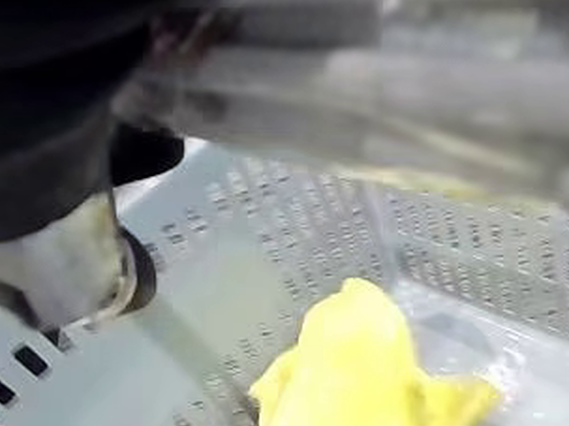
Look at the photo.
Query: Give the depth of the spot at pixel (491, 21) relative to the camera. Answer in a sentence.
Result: The distance between the camera and the spot at pixel (491, 21) comes out to 55mm.
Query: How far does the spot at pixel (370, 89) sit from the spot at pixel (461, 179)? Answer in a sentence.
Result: distance from the spot at pixel (461, 179) to the spot at pixel (370, 89) is roughly 14mm
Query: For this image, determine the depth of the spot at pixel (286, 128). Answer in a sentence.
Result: The camera sees the spot at pixel (286, 128) at a depth of 70mm.
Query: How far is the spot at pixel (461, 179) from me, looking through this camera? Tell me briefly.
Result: The depth at the spot at pixel (461, 179) is 64mm.
